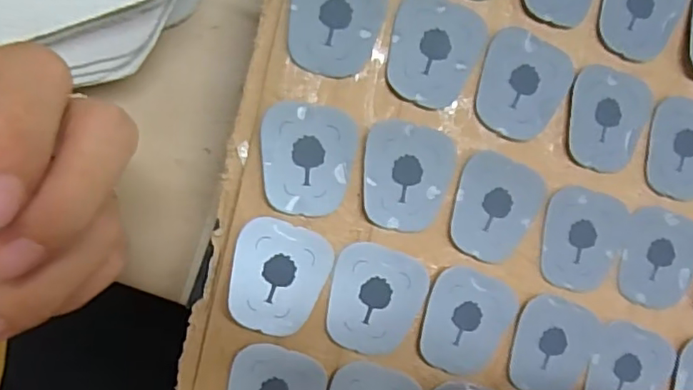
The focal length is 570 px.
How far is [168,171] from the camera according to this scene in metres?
0.220

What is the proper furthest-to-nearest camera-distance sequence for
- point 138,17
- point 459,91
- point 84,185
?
point 459,91 → point 138,17 → point 84,185

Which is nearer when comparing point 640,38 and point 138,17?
point 138,17

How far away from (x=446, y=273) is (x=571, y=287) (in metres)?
0.053

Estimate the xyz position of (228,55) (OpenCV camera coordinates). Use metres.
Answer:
(-0.047, -0.056, 0.226)

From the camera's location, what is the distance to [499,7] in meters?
0.216

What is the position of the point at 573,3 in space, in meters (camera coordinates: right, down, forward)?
(0.086, -0.073, 0.224)

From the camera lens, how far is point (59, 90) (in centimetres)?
14.1

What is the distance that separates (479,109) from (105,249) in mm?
139

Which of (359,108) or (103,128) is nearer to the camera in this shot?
(103,128)

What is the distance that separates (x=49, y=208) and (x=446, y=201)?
0.135m

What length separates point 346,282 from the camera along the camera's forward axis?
8.17 inches

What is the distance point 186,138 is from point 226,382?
9.4 cm

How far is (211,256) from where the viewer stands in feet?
0.666

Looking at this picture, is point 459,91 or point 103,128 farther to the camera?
point 459,91

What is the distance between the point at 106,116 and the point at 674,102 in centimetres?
21.1

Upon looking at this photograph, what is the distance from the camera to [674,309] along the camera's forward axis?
0.239m

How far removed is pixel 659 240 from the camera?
23.6 centimetres

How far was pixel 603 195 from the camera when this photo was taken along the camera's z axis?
0.228 metres

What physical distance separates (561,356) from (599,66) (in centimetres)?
11.3

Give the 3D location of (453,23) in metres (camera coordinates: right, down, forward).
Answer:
(0.038, -0.062, 0.210)

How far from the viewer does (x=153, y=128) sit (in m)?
0.216

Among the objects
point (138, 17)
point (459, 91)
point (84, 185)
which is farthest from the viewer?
point (459, 91)
